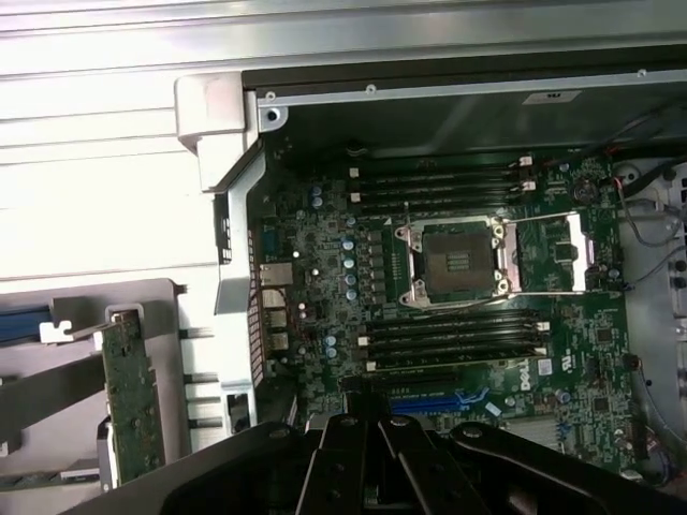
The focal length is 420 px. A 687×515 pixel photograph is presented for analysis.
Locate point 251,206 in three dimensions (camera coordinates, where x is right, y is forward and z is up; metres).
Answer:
(-0.050, 0.233, 0.031)

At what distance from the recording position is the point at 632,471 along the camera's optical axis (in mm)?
357

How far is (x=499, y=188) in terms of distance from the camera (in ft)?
1.166

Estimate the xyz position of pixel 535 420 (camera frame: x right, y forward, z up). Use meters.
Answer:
(0.162, 0.352, -0.132)

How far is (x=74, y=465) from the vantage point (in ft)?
1.152

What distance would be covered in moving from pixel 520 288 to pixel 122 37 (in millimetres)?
410

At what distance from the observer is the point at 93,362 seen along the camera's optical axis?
1.136ft

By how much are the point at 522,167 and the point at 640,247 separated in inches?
5.24

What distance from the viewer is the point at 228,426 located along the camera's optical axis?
0.203 metres

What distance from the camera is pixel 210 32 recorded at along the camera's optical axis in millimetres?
376

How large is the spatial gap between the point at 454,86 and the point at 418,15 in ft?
0.706

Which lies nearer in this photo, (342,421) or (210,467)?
(210,467)

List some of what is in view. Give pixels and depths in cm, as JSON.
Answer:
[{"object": "gpu", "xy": [133, 399], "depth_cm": 31.1}]

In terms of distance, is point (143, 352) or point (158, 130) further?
point (158, 130)

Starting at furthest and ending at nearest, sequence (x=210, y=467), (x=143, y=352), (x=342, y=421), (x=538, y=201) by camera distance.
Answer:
(x=538, y=201)
(x=143, y=352)
(x=342, y=421)
(x=210, y=467)

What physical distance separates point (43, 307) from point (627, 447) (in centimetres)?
49.1

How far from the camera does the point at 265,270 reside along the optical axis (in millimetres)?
325

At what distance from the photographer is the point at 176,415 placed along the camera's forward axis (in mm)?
366
